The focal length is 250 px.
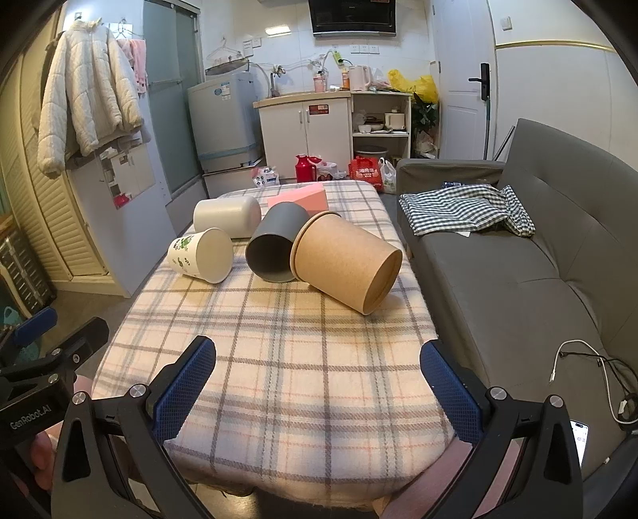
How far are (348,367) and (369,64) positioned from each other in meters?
2.38

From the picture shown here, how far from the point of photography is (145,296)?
0.30 m

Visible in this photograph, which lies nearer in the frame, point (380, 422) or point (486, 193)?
point (380, 422)

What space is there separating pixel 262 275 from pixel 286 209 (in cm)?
9.1

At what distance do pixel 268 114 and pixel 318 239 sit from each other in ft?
6.11

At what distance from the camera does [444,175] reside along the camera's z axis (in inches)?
37.20

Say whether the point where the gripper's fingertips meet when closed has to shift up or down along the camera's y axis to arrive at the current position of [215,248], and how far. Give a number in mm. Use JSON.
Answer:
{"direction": "up", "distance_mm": 61}

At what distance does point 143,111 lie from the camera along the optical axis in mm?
1042

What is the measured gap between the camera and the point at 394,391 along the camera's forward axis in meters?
0.18

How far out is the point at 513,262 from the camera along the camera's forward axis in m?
0.59

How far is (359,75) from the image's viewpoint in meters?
1.50

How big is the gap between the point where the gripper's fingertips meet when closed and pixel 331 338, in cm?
10.9

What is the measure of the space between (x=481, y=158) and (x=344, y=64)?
1.42 metres

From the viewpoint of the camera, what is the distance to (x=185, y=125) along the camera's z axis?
5.078 feet

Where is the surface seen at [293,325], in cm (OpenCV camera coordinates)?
(-2.7, 6.0, 25.0)

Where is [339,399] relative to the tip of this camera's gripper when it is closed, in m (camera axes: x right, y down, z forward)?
(0.016, 0.072, 0.053)

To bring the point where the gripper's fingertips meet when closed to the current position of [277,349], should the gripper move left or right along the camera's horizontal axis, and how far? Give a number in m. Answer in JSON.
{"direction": "left", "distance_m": 0.041}

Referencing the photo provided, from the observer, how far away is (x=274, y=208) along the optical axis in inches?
12.83

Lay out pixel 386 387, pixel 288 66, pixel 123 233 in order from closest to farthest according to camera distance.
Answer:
pixel 386 387
pixel 123 233
pixel 288 66

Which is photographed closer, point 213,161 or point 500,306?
point 500,306

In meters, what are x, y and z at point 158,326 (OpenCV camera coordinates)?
(-0.200, 0.074, 0.254)

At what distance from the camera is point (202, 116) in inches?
60.54

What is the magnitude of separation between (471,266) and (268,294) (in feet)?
1.90

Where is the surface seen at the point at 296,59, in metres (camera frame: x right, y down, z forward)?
(-0.209, -1.867, 1.613)

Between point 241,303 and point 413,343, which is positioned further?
point 241,303

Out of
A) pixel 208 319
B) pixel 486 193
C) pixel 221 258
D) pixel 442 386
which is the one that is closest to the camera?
pixel 442 386

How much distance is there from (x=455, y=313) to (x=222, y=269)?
1.653 ft
